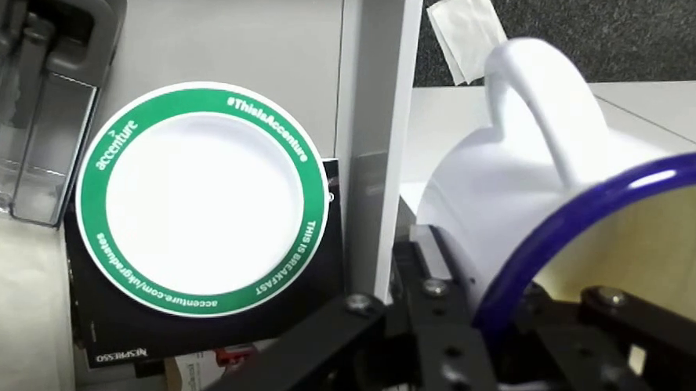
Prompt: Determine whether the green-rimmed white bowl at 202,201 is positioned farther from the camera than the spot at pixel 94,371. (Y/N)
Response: N

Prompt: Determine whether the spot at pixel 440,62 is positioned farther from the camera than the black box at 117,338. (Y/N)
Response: Y

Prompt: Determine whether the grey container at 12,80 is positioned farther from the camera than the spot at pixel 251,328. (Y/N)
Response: N

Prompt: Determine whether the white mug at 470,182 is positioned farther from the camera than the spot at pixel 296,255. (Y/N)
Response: N

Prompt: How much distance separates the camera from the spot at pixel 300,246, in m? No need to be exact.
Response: 0.39 metres

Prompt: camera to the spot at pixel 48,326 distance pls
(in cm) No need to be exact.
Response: 41 centimetres

